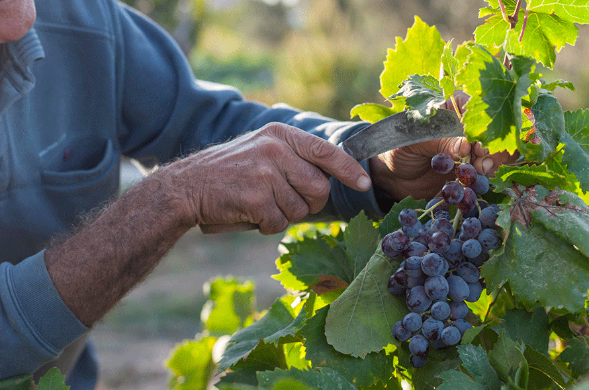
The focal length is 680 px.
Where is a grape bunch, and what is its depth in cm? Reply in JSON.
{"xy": [441, 260], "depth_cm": 53.4}
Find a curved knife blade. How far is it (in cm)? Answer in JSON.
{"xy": [400, 133], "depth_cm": 60.3}
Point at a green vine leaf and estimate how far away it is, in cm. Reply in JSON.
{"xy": [366, 311], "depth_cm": 55.5}
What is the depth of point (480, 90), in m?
0.505
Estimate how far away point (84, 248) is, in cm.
74.2
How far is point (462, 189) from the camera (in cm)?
54.3
